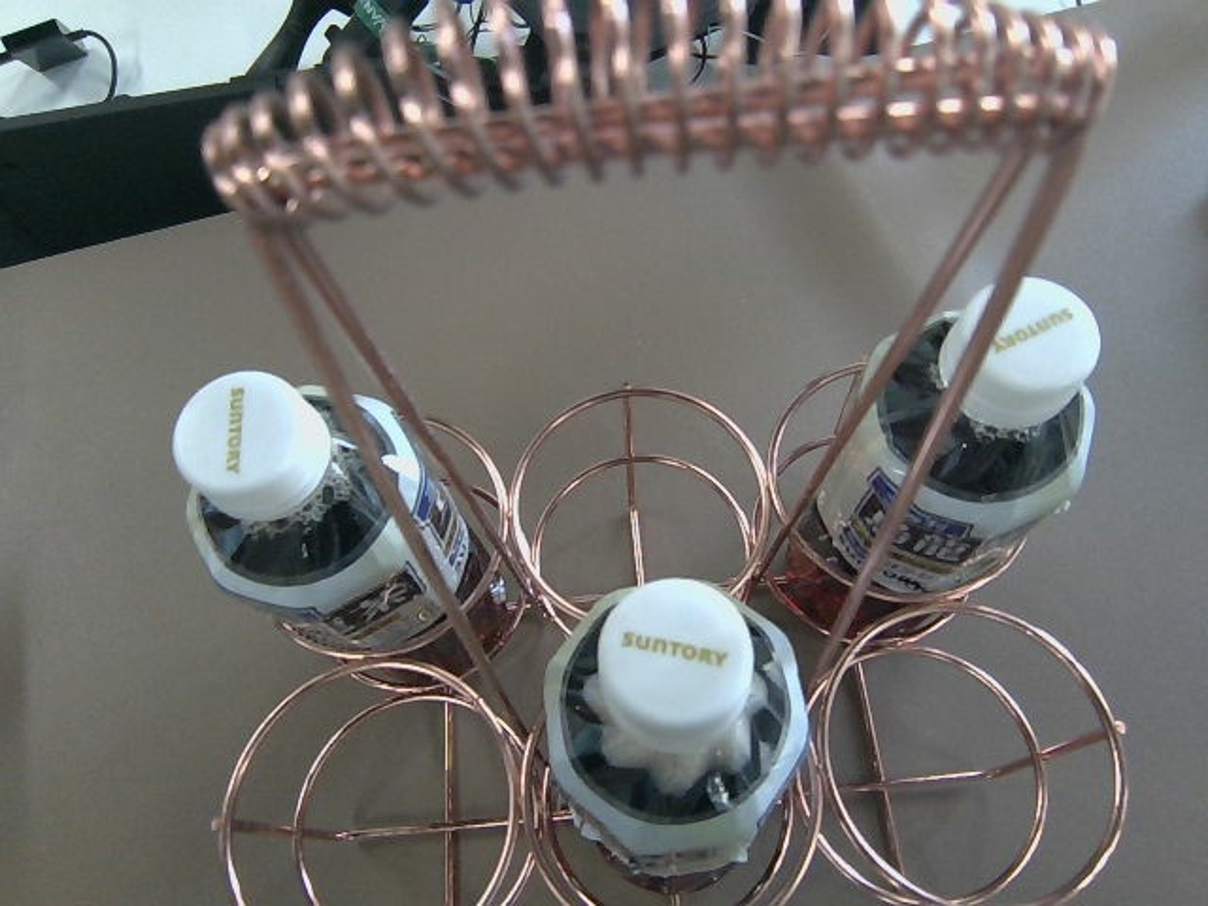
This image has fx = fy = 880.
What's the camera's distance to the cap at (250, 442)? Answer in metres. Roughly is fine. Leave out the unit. 0.19
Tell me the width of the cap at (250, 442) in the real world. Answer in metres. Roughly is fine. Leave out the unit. 0.03
